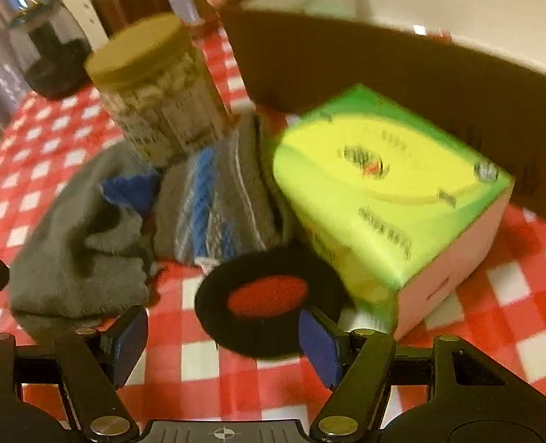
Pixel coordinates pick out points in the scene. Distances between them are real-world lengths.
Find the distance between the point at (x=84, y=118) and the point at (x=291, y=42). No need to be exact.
approximately 344 millimeters
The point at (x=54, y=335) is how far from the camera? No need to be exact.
approximately 270 millimeters
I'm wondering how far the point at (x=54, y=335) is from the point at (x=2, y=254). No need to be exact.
approximately 158 millimeters
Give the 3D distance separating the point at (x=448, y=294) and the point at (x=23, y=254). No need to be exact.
approximately 363 millimeters
